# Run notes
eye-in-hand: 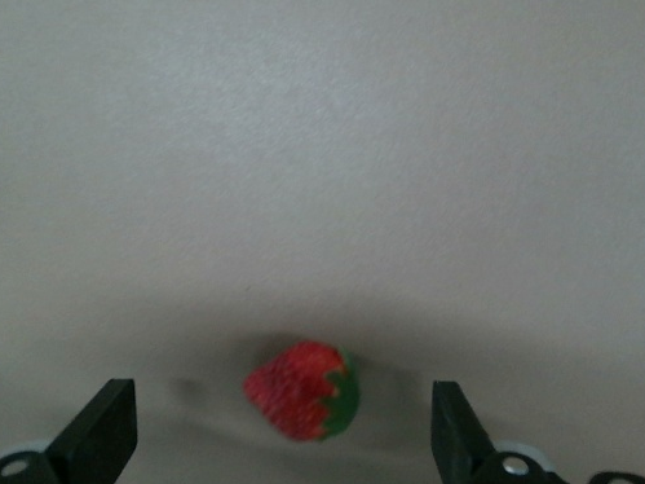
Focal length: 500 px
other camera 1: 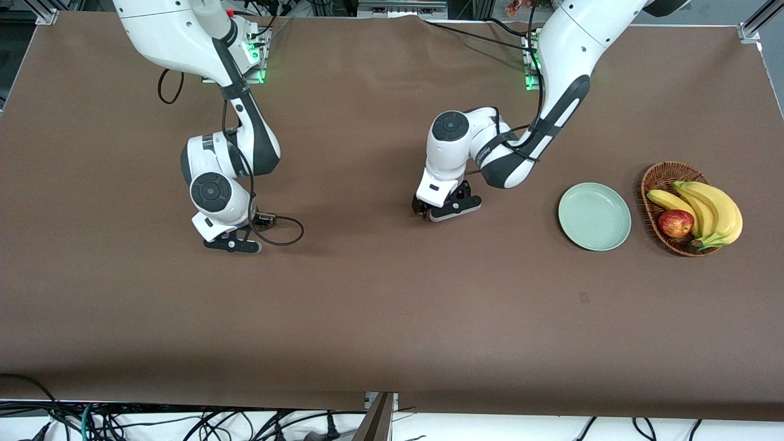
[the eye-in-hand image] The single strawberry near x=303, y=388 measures 33 millimetres across.
